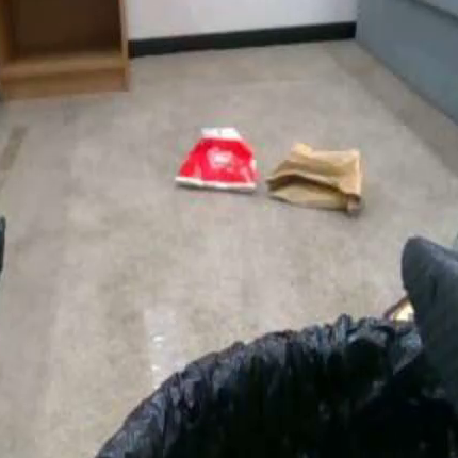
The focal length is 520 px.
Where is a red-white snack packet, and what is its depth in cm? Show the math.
Location: (222, 161)
Endpoints: (187, 155), (254, 161)
Size in pixels = sqrt((254 - 187)**2 + (161 - 155)**2) = 67 px
Physical size ~ 14.0 cm
Distance = focal length * physical size / size in pixels = 520 * 14.0 / 67 = 108.7 cm
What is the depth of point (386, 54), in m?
1.596
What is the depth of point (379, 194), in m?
1.003
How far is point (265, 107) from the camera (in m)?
1.404
